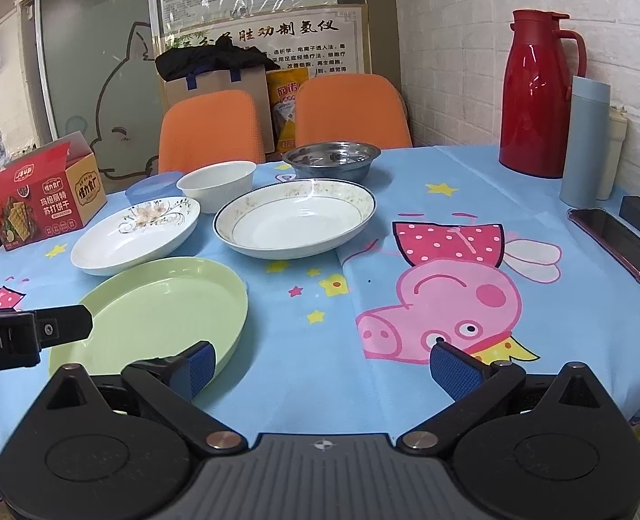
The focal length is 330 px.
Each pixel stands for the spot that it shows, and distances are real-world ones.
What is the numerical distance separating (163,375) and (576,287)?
31.8 cm

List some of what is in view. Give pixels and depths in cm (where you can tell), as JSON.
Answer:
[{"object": "phone", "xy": [620, 244]}, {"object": "green plate", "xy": [154, 314], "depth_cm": 27.0}]

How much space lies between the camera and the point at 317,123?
1.008 meters

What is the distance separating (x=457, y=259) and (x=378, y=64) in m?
1.364

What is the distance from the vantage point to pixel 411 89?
1.258 metres

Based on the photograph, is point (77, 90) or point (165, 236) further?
point (77, 90)

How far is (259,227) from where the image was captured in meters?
0.389

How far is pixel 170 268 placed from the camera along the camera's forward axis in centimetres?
31.0

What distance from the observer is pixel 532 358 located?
0.621ft

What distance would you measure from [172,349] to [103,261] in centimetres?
21.6

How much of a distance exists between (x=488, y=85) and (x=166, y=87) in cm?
117.9

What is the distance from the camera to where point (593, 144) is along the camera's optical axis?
1.033 feet

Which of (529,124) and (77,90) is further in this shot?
(77,90)

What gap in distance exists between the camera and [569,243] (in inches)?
11.67

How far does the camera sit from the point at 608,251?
27.1cm

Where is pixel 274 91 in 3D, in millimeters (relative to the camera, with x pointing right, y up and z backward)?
(-192, 708, -1281)

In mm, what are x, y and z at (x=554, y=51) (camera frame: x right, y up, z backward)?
(381, 342, -366)

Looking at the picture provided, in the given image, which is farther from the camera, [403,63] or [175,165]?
[403,63]
